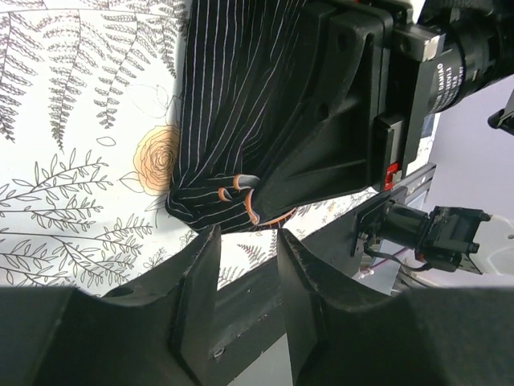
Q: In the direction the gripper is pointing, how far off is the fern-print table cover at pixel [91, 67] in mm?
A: Roughly 48 millimetres.
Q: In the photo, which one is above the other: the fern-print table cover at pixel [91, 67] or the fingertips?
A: The fern-print table cover at pixel [91, 67] appears above the fingertips in the photo.
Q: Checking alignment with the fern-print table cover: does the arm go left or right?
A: Left, I think.
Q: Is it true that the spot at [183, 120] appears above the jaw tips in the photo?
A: Yes.
